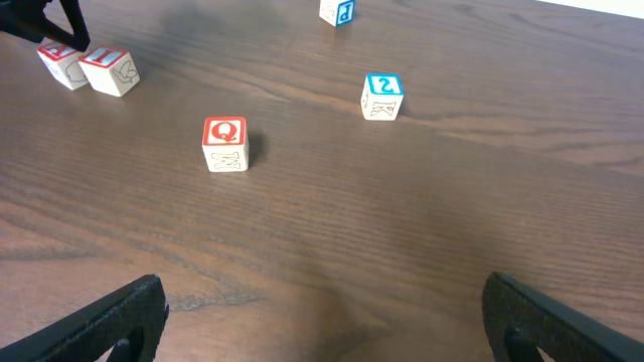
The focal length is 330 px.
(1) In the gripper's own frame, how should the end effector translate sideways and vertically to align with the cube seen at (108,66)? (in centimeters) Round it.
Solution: left: 18, up: 4
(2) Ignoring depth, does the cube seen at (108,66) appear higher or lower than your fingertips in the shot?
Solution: higher
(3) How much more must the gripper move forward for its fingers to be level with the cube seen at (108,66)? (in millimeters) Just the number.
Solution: 218
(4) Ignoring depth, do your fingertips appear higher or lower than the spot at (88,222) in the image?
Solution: lower
